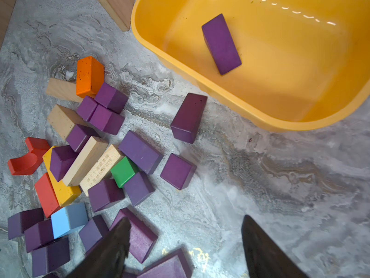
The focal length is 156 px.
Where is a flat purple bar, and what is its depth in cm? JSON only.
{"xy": [140, 237], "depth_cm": 19.3}
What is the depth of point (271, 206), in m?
0.17
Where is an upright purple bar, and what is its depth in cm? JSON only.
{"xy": [188, 118], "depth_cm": 19.9}
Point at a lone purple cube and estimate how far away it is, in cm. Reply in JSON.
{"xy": [177, 170], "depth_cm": 17.9}
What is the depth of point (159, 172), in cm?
21.7
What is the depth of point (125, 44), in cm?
27.7
